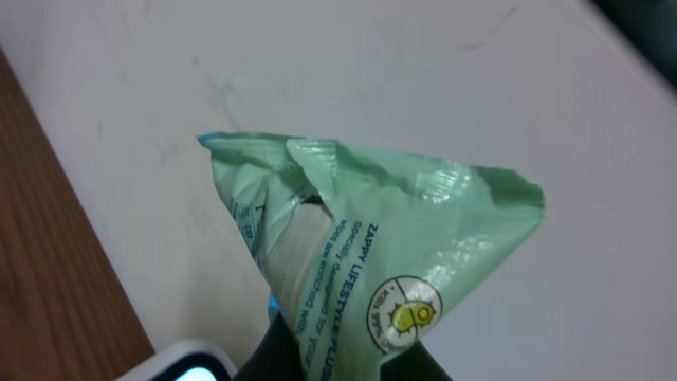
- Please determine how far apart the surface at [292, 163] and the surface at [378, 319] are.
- A string stretched from the surface at [292, 163] to the surface at [378, 319] would measure 3.6cm.
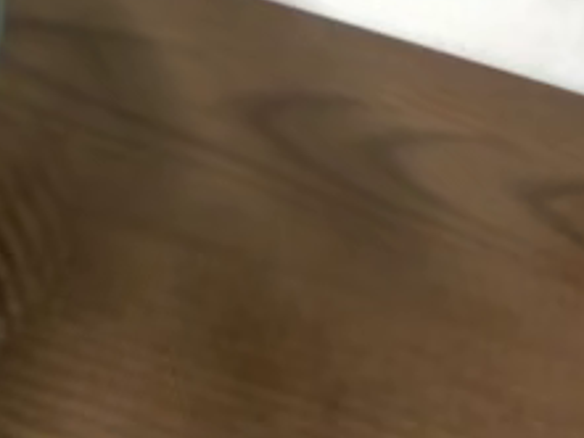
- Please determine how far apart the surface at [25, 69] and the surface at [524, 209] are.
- A string stretched from the surface at [25, 69] to the surface at [524, 209] would measure 34.3cm.
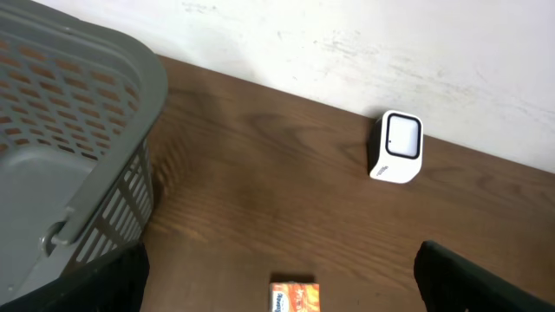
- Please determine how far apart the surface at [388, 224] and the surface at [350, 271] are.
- A string stretched from the surface at [388, 224] to the surface at [350, 271] would measure 12.2cm.
